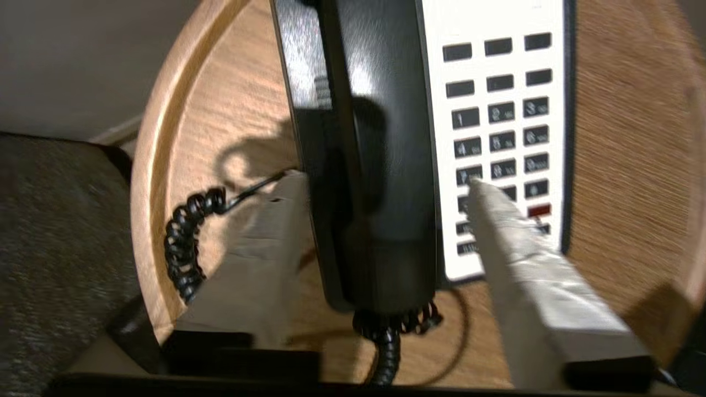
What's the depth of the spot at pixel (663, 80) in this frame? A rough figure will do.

About 10 inches

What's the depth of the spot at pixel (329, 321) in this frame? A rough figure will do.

About 10 inches

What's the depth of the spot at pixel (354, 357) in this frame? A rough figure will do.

About 10 inches

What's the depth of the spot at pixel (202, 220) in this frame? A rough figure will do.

About 8 inches

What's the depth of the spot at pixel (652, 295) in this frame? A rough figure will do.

About 11 inches

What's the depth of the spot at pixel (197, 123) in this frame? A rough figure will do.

About 9 inches

